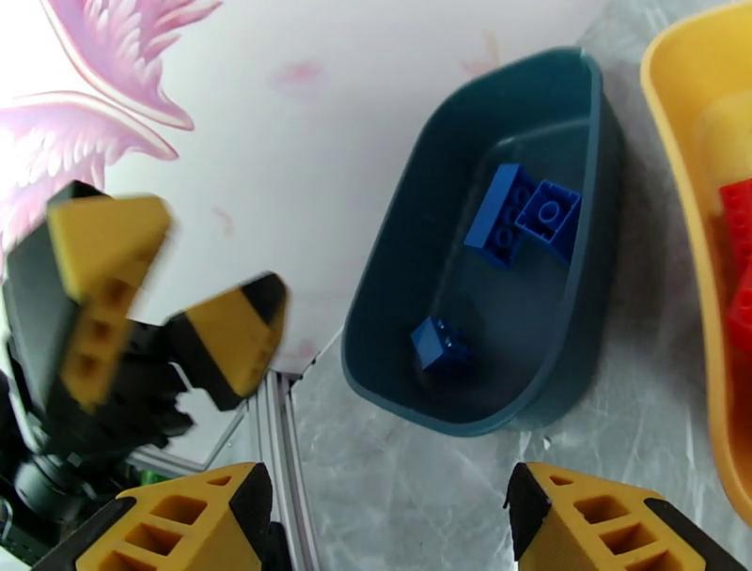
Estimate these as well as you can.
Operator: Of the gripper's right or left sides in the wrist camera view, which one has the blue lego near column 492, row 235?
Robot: right
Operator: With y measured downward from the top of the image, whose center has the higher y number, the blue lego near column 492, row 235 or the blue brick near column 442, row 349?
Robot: the blue brick
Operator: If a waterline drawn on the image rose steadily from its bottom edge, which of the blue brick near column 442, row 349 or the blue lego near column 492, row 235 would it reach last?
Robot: the blue lego
